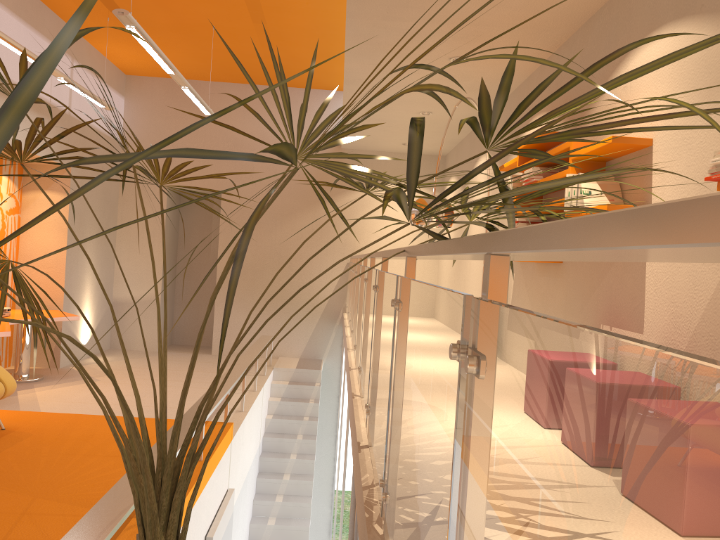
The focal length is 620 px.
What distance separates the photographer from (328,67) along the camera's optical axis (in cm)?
871

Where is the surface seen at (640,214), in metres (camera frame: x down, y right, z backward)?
(-0.04, 0.19, -0.43)

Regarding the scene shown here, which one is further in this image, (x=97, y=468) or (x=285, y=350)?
(x=285, y=350)

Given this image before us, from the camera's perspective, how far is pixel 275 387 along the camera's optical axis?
8761 mm

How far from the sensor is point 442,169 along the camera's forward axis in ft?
32.6

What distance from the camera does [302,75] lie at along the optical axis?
9.16 metres

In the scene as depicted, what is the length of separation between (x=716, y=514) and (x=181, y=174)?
2.56 m

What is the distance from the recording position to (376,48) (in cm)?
515

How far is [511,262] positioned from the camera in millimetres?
1883

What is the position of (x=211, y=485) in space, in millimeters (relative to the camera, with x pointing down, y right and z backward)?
(1587, -1095, -4592)

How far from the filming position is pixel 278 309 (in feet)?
5.43

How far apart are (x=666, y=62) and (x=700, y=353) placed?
6.32 feet

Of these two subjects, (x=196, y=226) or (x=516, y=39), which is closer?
(x=516, y=39)

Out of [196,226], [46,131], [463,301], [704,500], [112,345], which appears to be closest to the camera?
[704,500]

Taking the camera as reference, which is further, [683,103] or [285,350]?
[285,350]

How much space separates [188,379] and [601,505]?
55.9 inches

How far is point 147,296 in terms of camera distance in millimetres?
9819

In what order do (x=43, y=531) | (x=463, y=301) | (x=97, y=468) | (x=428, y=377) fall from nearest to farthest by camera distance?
(x=463, y=301) → (x=428, y=377) → (x=43, y=531) → (x=97, y=468)

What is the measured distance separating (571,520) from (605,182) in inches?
137

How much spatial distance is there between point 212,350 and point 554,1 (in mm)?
7482

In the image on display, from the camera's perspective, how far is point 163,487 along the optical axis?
1.78 meters

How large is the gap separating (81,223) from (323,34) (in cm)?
411

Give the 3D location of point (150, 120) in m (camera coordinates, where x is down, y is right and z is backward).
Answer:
(-2.34, -3.28, -9.77)
